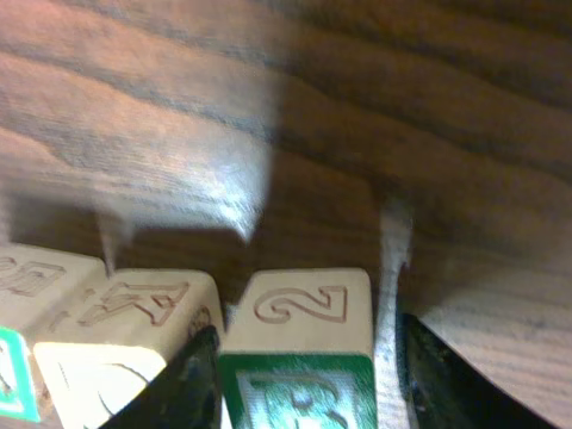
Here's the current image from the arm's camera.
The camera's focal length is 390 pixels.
> The spot at pixel (348, 76) — depth? Give it in cm.
8.0
> The spot at pixel (161, 153) — depth? Give it in cm.
9.4
> The spot at pixel (199, 280) — depth? Give it in cm.
10.1
> The spot at pixel (418, 131) — depth? Give it in cm.
8.1
> The spot at pixel (309, 116) — depth? Give it in cm.
8.4
> The spot at pixel (565, 286) — depth? Give it in cm.
8.8
> What's the z-distance of the spot at pixel (517, 291) from the camera? Give it in cm.
9.1
> What is the true 3D distance from the spot at pixel (309, 116) to the spot at pixel (517, 291)? Give it in cm.
6.5
